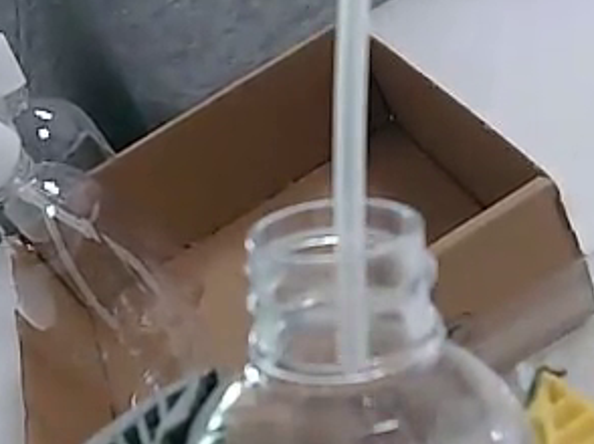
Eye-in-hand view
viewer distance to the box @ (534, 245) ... 9.4 inches
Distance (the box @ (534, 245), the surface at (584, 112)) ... 4.1 inches
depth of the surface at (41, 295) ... 11.1 inches
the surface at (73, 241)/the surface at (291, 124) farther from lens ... The surface at (291, 124)
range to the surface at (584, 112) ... 12.8 inches
